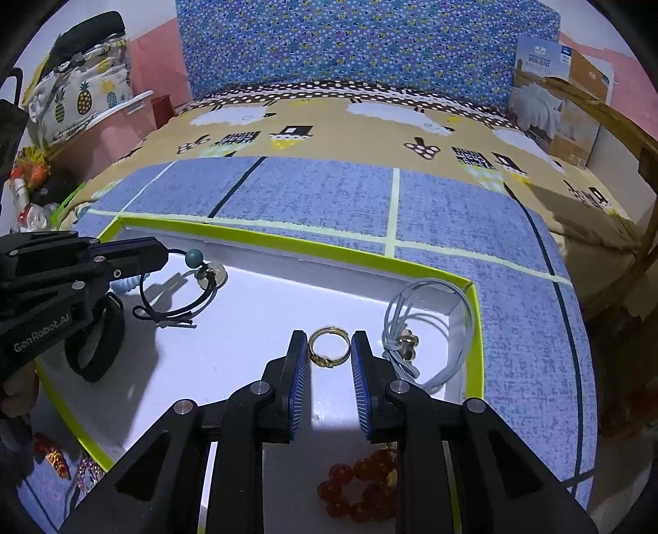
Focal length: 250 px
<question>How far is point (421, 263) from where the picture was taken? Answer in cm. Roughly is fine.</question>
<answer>17</answer>
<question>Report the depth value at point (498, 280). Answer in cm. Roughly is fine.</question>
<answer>16</answer>
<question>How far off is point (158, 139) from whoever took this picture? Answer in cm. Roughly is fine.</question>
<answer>61</answer>
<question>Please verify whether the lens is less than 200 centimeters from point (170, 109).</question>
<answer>Yep</answer>
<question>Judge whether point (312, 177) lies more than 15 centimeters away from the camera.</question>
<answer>Yep</answer>
